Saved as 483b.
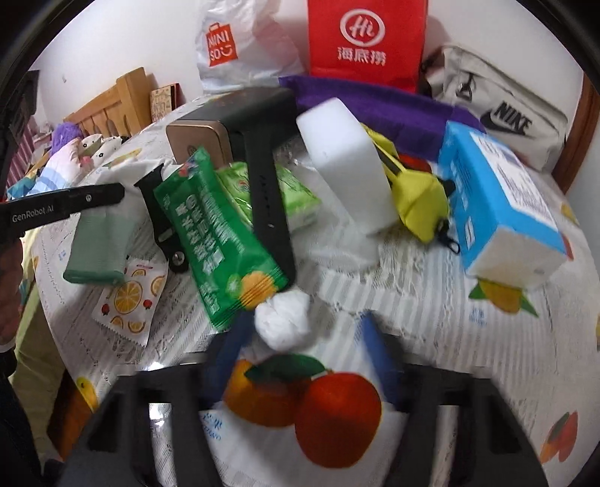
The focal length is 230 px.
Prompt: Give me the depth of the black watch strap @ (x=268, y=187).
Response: About 5.7 inches

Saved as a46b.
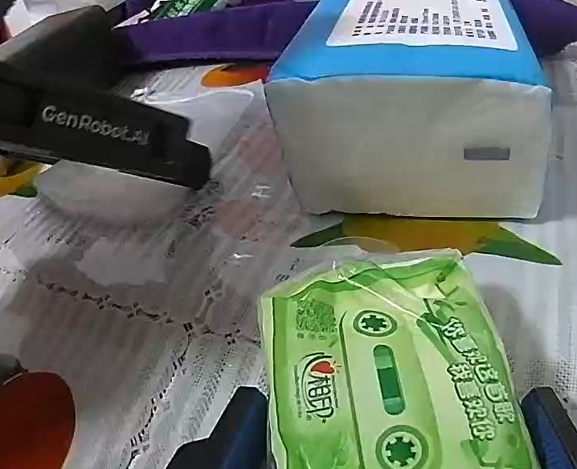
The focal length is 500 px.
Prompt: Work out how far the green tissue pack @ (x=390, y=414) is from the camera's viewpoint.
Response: About 3.7 inches

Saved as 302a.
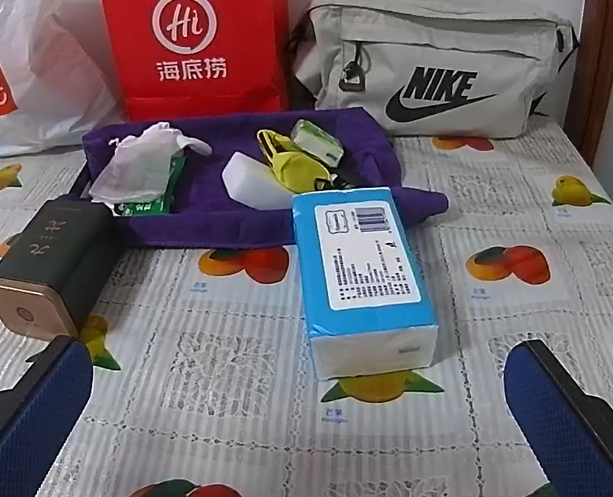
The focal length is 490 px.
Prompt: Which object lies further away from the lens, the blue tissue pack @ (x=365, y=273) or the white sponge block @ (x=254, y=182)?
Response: The white sponge block

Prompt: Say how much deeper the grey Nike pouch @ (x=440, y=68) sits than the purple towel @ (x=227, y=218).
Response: About 4.4 inches

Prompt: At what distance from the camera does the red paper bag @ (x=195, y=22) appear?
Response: About 21.3 inches

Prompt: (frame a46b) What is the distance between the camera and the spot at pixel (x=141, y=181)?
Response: About 8.2 inches

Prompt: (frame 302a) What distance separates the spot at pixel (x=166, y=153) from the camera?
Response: About 20.8 inches

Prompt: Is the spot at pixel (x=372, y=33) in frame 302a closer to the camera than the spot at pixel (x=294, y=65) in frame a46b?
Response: No

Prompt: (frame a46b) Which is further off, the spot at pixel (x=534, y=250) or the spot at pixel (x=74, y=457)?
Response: The spot at pixel (x=534, y=250)

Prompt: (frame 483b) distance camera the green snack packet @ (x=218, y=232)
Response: About 4.8 inches

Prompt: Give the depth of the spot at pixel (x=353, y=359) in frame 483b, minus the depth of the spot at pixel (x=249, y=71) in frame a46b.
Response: -7.5 inches

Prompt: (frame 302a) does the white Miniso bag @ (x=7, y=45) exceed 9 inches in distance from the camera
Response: Yes

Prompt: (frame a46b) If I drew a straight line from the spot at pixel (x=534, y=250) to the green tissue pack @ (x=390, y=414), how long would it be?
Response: About 3.4 inches

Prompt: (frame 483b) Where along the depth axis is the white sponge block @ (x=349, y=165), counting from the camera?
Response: About 3.8 inches

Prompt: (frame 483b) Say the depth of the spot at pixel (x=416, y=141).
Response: About 8.4 inches

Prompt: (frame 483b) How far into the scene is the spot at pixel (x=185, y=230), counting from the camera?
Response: About 5.2 inches

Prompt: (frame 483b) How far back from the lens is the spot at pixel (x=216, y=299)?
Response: About 4.4 inches

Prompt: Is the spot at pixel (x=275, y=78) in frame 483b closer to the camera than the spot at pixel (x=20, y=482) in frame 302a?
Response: No

